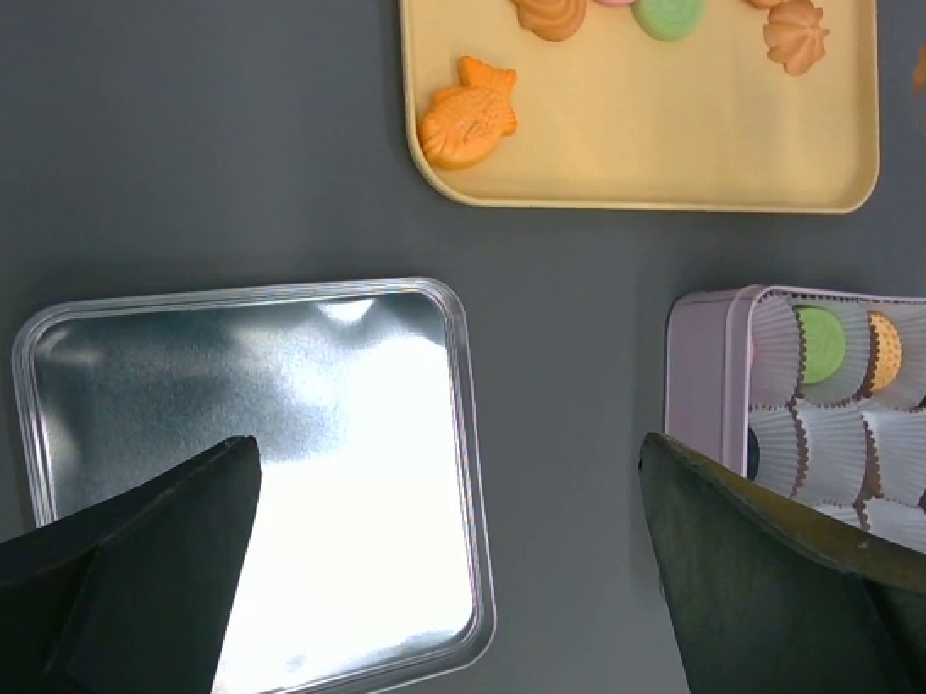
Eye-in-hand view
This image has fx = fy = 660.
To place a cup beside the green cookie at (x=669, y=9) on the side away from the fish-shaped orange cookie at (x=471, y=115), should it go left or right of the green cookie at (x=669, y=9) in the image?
right
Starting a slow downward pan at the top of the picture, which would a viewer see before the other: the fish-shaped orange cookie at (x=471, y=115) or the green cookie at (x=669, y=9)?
the green cookie
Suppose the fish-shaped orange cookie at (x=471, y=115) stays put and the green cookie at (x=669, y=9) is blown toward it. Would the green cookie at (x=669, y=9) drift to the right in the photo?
no
